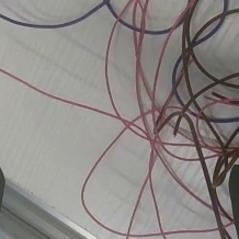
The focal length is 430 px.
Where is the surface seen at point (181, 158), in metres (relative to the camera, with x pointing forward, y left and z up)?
(0.251, -0.036, -0.023)

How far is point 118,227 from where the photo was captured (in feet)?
0.904

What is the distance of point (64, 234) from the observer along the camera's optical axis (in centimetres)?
29.3

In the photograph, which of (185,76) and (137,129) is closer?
(185,76)

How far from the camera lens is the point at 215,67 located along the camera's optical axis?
0.232 metres

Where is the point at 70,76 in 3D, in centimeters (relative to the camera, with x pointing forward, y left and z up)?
(26.2, 3.0, 2.6)

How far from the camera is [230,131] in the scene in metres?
0.236

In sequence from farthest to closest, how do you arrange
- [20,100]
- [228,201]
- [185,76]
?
[20,100] > [228,201] > [185,76]

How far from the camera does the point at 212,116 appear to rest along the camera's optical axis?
0.238 m

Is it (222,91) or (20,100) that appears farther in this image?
(20,100)

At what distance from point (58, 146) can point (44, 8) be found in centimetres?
8.6

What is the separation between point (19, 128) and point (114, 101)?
0.231 feet

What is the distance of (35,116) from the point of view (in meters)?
0.276

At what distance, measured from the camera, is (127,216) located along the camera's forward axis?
27.1 cm

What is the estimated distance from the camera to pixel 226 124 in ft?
0.775

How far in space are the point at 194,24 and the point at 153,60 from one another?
0.098 ft

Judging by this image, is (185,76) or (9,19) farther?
(9,19)

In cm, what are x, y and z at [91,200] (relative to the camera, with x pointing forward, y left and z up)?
(27.7, 1.8, -5.2)

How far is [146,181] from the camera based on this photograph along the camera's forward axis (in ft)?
0.856

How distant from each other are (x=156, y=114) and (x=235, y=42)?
59mm

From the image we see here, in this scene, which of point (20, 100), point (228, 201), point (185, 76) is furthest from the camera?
point (20, 100)

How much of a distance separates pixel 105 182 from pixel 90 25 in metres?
0.097
